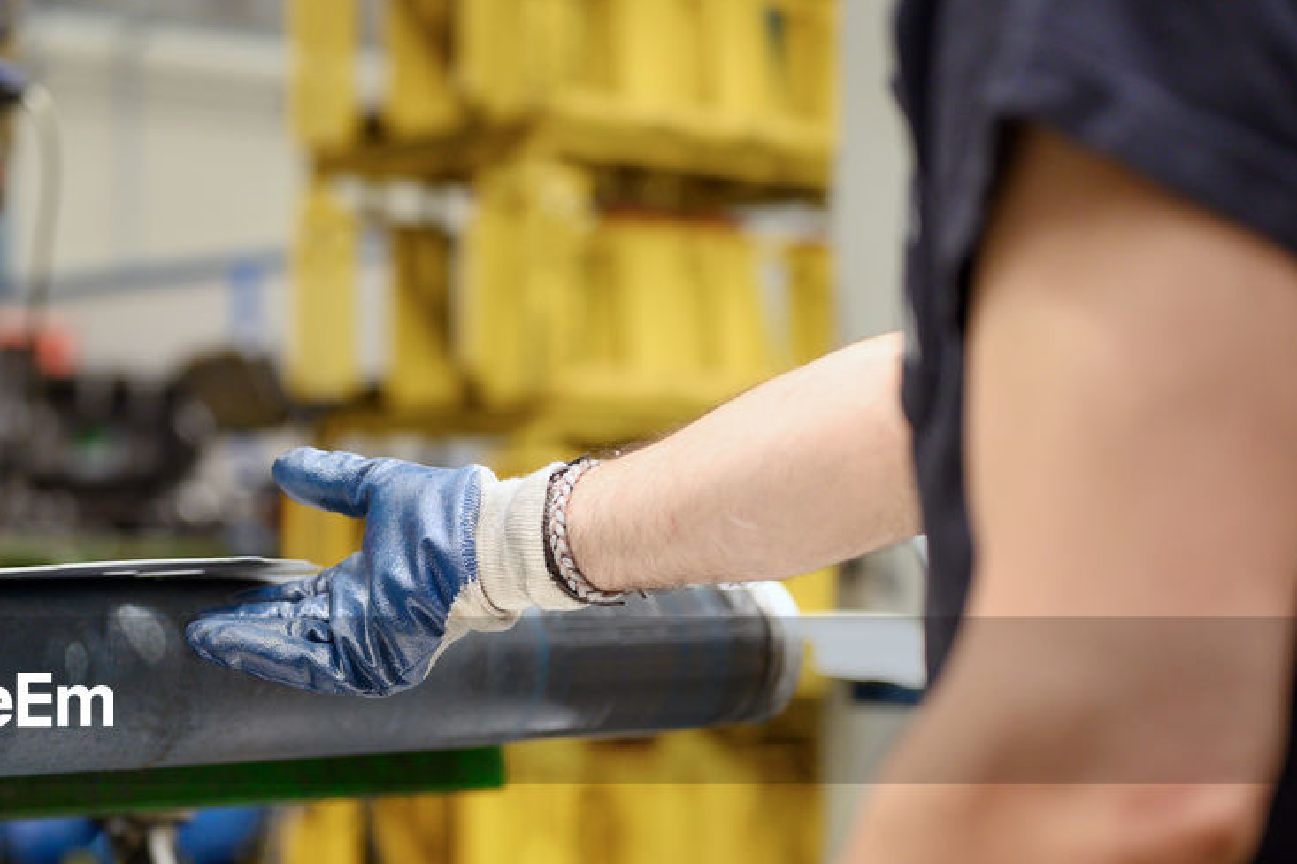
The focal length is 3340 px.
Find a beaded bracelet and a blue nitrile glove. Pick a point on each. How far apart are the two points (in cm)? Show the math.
Beaded bracelet: pixel (563, 537), depth ≈ 170.9 cm
Blue nitrile glove: pixel (395, 576), depth ≈ 171.0 cm
Gap across the image ≈ 8.8 cm
Depth gap = 171.0 − 170.9 = 0.1 cm
Total distance = √(gap across the image² + depth gap²) = √(8.8² + 0.1²) = 8.8 cm
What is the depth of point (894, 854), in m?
1.18
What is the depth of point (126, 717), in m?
1.78
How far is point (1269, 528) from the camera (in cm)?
115.2
